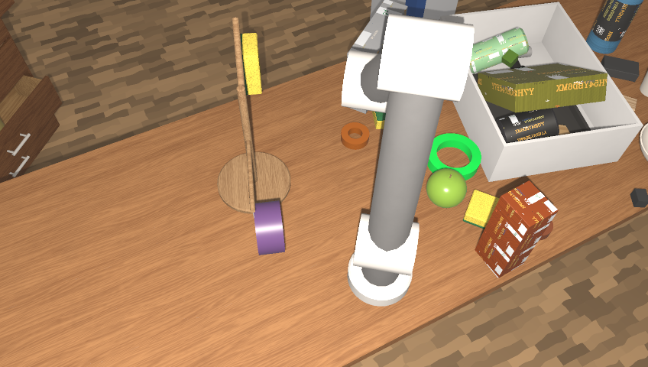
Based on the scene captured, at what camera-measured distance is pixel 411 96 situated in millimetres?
688

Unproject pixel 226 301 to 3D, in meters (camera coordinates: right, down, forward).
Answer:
(-0.179, 0.217, 1.049)

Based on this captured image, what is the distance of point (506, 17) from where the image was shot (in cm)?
137.5

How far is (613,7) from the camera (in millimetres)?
1352

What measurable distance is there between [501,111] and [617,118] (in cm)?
24.2

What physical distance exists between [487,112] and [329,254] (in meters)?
0.44

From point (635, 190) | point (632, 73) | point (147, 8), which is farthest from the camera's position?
point (147, 8)

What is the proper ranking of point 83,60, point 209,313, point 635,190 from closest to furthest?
point 209,313 < point 635,190 < point 83,60

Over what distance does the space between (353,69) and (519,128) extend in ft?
1.50

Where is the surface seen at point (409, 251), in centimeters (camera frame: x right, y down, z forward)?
(13.9, 11.1, 92.6)

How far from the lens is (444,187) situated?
112.0 cm

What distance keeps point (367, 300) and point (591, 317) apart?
1.31 metres

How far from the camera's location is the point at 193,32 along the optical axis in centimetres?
281.8

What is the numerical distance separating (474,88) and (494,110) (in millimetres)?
139

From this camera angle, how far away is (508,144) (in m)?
1.12

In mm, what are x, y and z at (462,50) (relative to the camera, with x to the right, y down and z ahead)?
(155, -149, 636)

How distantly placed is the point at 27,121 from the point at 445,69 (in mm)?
1937

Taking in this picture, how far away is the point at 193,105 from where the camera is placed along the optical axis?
254.0 cm

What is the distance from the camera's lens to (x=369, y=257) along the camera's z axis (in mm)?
938

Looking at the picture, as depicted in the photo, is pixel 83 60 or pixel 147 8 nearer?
pixel 83 60

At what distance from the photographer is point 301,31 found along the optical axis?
9.299ft

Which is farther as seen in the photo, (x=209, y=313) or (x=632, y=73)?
(x=632, y=73)
